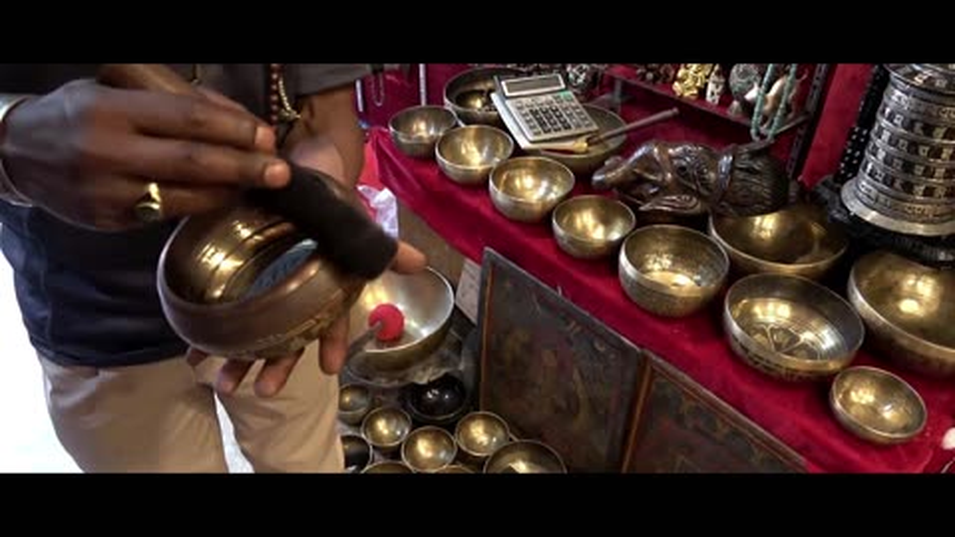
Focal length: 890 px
Length of the brass statue at (699, 179) (longest side)? Use centimeters. -> close to 21.8 centimetres
What width must the gripper clear to close on the leather-wrapped mallet? Use centimeters. -> 3.3 centimetres wide.
Tell me which of the calculator and the leather-wrapped mallet is more distant from the lens. -> It's the calculator.
